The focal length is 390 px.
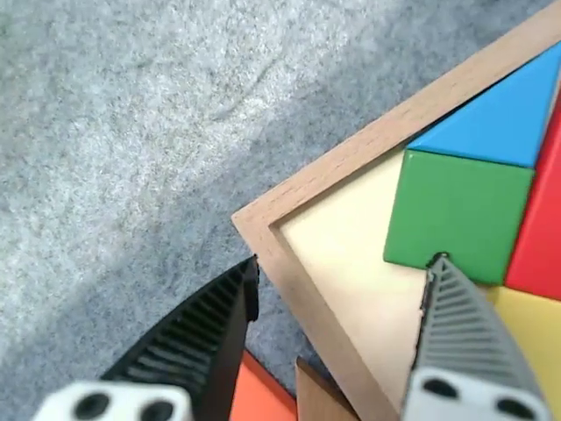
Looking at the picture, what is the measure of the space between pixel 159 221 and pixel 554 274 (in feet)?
0.434

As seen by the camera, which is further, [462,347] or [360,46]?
[360,46]

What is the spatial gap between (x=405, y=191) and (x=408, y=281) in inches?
1.30

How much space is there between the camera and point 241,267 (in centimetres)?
11.7

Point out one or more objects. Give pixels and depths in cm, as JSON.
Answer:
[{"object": "green square", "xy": [455, 210], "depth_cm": 11.6}]

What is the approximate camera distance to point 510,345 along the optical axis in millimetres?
83

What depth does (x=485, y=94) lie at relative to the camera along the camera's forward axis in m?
0.111

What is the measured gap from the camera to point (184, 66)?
139 millimetres

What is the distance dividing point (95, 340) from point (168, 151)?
0.089 m

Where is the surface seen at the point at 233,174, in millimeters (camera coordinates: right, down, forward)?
(-17, -13, 142)

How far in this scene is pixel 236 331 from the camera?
10.5 centimetres

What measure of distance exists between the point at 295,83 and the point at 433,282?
0.248 ft

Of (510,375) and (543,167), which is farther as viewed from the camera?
(543,167)

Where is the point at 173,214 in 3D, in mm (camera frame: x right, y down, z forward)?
(-40, 1, 150)

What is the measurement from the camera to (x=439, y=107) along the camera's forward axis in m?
0.115

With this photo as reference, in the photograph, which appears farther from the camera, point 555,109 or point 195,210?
point 195,210

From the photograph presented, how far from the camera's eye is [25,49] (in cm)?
15.3

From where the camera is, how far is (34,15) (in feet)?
0.490
